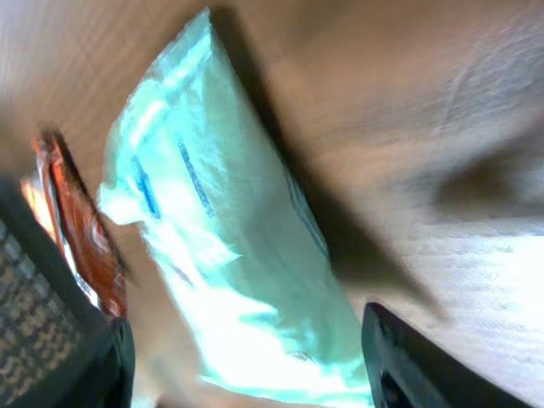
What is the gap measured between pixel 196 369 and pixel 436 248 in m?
0.327

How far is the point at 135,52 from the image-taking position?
0.153 meters

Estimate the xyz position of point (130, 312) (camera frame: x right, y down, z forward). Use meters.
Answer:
(-0.163, 0.125, 0.432)

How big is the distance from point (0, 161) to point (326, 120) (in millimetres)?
558

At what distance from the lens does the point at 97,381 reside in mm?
69

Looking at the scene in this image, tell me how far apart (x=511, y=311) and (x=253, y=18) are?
104 millimetres

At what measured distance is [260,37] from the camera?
10.9 centimetres

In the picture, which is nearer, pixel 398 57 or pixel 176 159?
pixel 398 57

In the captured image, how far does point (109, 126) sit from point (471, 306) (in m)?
0.188

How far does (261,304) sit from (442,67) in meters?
0.079

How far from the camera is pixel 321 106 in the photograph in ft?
0.356

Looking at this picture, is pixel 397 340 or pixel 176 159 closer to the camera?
pixel 397 340

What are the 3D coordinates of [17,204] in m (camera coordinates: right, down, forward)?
(-0.392, 0.001, 0.555)

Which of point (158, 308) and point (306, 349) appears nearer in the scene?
point (306, 349)

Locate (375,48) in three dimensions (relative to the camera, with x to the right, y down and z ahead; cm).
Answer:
(2.3, -3.6, 9.0)

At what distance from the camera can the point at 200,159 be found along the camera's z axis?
10.8 centimetres

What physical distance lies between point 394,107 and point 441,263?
1.84 inches

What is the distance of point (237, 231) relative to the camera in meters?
0.113

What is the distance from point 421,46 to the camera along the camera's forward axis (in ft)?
0.275

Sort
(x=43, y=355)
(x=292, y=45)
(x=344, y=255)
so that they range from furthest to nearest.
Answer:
(x=43, y=355) > (x=344, y=255) > (x=292, y=45)

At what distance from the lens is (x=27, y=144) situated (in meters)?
0.350

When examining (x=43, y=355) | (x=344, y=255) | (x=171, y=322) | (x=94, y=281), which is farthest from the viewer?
(x=43, y=355)

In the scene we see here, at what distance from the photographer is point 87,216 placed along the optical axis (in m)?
0.297
